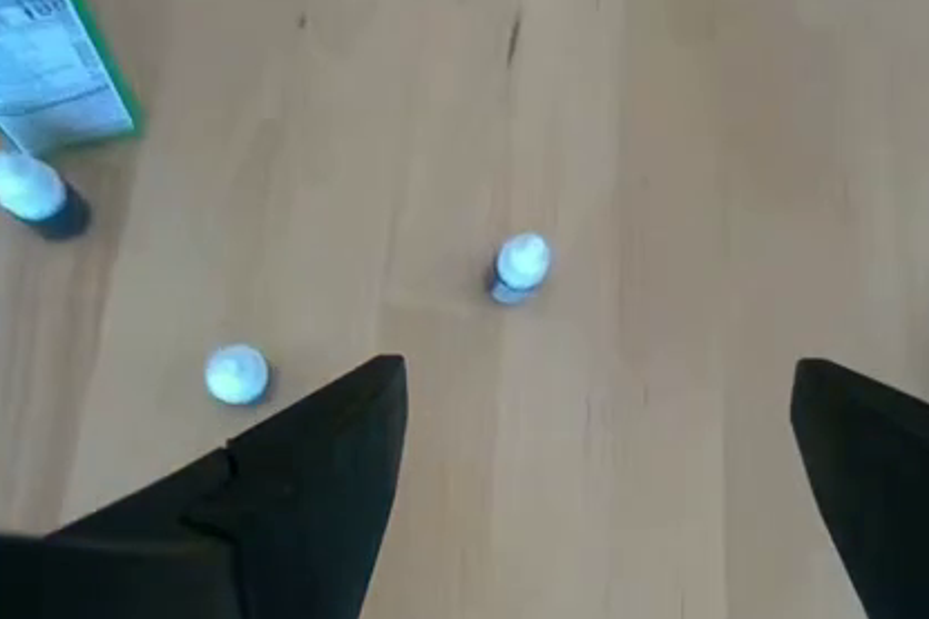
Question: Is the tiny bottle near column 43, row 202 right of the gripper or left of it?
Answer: left

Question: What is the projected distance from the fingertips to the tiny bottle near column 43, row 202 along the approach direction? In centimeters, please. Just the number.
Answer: 12

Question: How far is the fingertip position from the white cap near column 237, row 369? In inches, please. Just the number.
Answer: 6

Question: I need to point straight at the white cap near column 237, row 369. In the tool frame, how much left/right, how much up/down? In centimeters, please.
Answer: left by 10, down by 5

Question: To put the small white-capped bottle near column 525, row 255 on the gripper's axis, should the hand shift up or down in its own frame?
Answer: down

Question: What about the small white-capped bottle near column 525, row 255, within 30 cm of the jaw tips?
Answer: yep

